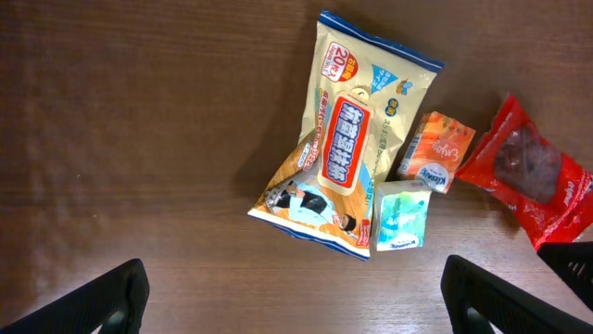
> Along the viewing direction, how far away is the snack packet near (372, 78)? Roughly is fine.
30 cm
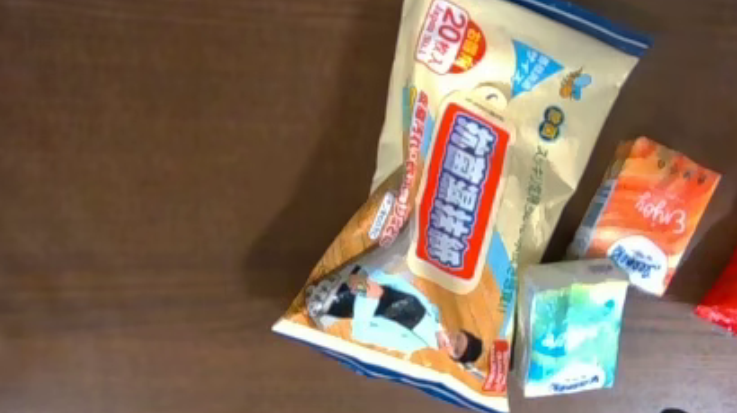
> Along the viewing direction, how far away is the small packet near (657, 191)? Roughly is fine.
32 cm
